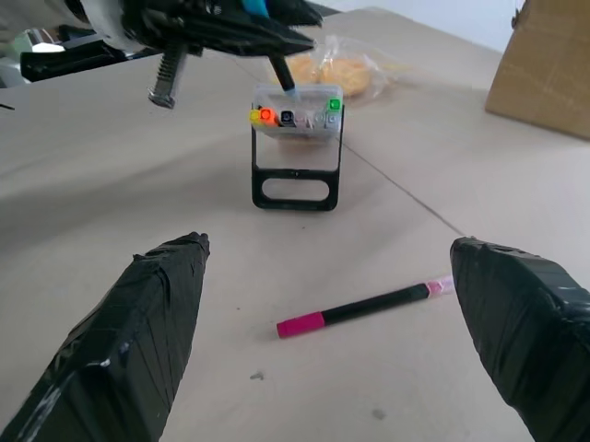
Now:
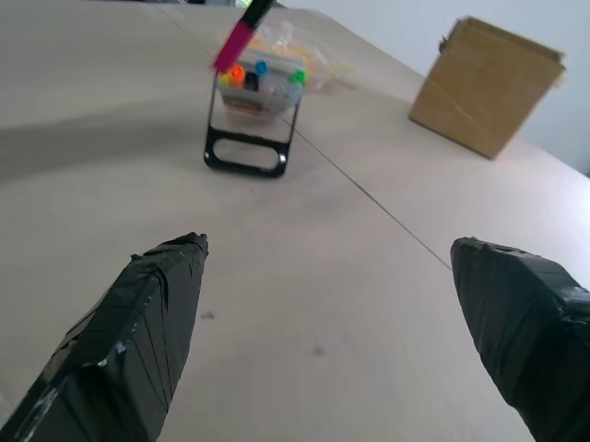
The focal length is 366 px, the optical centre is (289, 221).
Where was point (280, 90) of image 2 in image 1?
[316, 122]
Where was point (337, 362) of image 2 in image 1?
[399, 427]
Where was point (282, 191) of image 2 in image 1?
[336, 224]
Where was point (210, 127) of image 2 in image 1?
[255, 168]
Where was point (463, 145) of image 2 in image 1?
[559, 130]
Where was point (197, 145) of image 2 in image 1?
[247, 187]
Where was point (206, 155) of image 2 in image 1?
[254, 196]
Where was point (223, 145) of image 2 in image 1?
[272, 184]
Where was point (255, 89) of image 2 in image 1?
[293, 125]
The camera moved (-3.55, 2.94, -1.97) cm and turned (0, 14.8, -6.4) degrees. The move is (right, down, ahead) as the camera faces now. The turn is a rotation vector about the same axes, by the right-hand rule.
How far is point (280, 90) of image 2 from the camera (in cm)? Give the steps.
Same point in image 1: (316, 122)
Lens distortion: small
Corrected for the turn = (316, 122) rotated by (0, -14.8, 6.4) degrees = (232, 119)
Shift in x = 232 - 280 = -48 px
Pixels from centre = 232 - 289 = -57 px
Depth = (focal length * move right - pixels from centre * move ahead) / shift = (366 * (-3.55) - (-57) * (-1.97)) / (-48) = (-1299.3 - 112.29) / (-48) = -1411.59 / (-48) = 29.4 cm
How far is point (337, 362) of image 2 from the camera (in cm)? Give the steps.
Same point in image 1: (399, 427)
Lens distortion: small
Corrected for the turn = (399, 427) rotated by (0, -14.8, 6.4) degrees = (279, 425)
Shift in y = 425 - 362 = 63 px
Pixels from centre = 425 - 221 = 204 px
Depth = (focal length * move down - pixels from centre * move ahead) / shift = (366 * 2.94 - 204 * (-1.97)) / 63 = (1076.04 - (-401.88)) / 63 = 1477.92 / 63 = 23.5 cm
